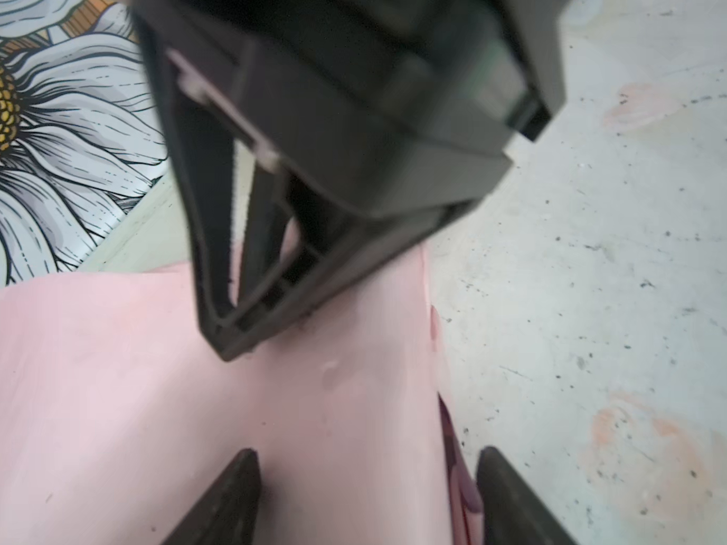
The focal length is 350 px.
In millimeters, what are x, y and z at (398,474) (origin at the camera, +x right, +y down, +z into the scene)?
(8, 41, 77)

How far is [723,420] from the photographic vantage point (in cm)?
12.2

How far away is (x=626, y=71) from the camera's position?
21.0cm

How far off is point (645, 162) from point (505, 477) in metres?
0.177

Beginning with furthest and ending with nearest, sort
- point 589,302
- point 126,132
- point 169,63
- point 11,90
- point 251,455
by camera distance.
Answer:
1. point 126,132
2. point 11,90
3. point 589,302
4. point 251,455
5. point 169,63

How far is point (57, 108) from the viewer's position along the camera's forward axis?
0.323m

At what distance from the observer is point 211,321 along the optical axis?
0.101 metres

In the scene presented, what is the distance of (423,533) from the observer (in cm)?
7.1

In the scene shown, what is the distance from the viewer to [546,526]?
67 mm

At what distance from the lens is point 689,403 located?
127 mm

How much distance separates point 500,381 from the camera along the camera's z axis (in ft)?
0.508

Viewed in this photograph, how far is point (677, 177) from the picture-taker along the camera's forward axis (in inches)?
6.63

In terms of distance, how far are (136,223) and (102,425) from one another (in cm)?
27.8

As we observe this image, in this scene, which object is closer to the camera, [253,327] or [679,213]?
[253,327]

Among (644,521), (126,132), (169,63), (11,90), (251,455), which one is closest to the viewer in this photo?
(169,63)

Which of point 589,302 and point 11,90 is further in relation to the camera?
point 11,90

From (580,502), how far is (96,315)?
0.183 metres

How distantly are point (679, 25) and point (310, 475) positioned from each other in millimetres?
306

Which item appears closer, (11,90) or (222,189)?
(222,189)

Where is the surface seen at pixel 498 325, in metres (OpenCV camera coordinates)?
(0.063, 0.023, 0.167)

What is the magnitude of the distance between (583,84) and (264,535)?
0.881ft

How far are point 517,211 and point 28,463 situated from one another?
0.221 meters

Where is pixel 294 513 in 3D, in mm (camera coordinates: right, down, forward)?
(-17, 55, 88)
